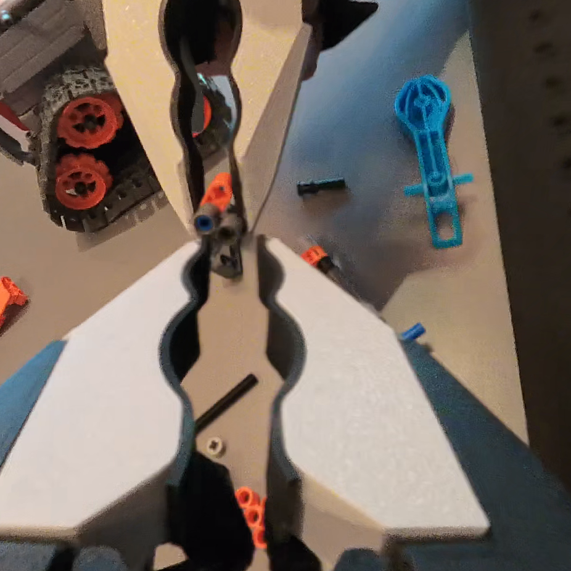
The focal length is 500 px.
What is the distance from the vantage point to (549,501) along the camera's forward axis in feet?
0.229

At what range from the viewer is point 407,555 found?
6.2 cm

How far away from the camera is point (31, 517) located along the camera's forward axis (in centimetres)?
6.0

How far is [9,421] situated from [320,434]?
1.90 inches

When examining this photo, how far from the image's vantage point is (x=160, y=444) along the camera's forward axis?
0.072m

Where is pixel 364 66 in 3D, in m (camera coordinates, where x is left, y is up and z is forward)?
(-0.043, 0.125, 0.295)

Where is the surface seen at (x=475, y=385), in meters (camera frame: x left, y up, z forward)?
(-0.069, -0.038, 0.193)

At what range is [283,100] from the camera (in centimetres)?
15.4

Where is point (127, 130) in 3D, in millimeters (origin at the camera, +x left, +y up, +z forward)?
(106, 101, 318)

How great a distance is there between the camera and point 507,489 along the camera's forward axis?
0.071m

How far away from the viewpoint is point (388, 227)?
0.239m

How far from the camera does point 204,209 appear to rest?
0.152 metres

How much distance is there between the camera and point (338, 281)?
21.7 centimetres
